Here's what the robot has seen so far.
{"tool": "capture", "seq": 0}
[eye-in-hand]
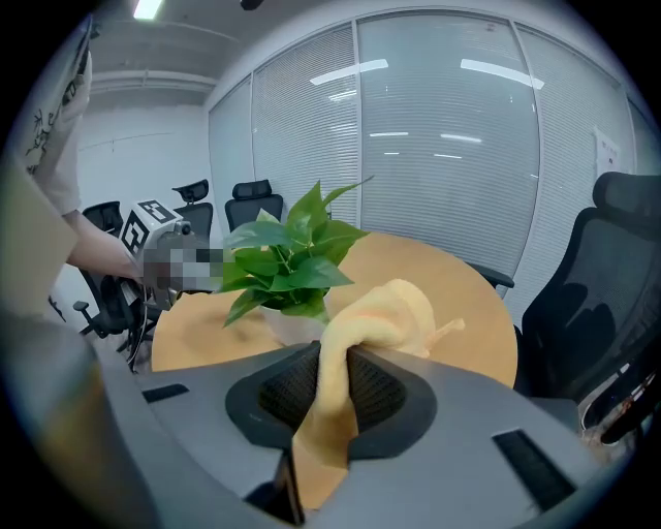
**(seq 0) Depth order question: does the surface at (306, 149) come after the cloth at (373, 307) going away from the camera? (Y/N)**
Y

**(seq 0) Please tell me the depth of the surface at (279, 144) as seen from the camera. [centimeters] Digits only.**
110.3

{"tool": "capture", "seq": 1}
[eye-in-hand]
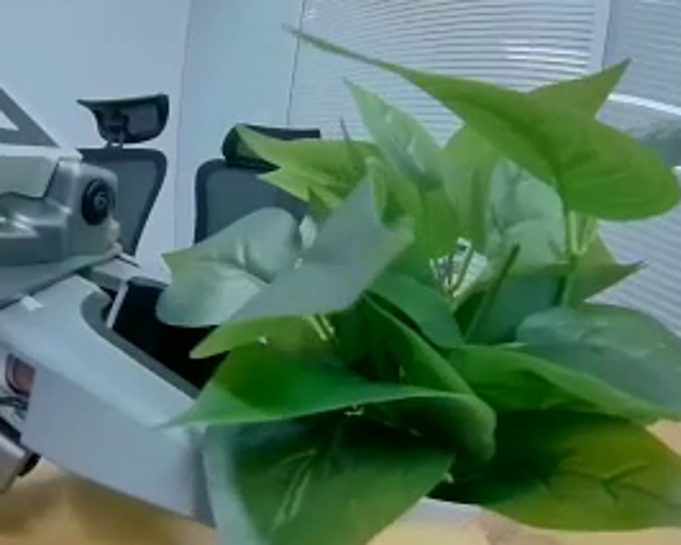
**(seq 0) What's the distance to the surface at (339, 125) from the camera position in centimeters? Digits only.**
84.7

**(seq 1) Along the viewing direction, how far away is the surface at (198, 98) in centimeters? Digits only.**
215.9

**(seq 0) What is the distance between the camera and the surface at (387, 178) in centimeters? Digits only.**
86.8

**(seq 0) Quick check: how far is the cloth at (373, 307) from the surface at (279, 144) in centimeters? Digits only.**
152.7

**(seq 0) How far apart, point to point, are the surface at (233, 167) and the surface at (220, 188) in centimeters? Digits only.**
47.3

